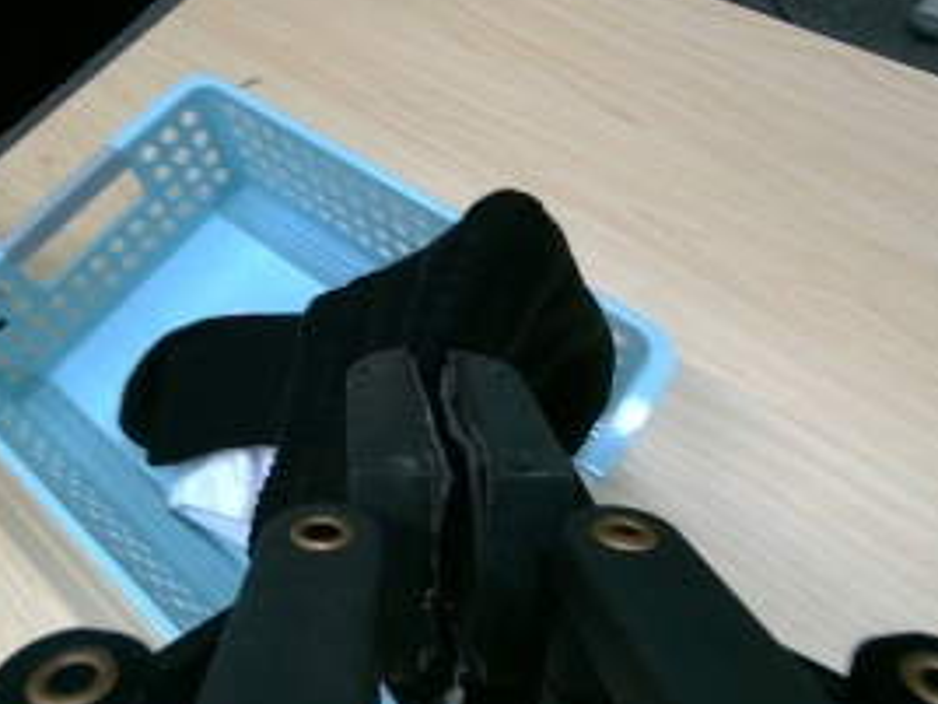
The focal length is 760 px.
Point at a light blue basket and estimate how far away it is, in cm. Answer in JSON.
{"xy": [264, 215], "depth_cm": 45.8}
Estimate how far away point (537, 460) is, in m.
0.08
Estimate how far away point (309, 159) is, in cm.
38.8
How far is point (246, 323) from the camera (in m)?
0.40
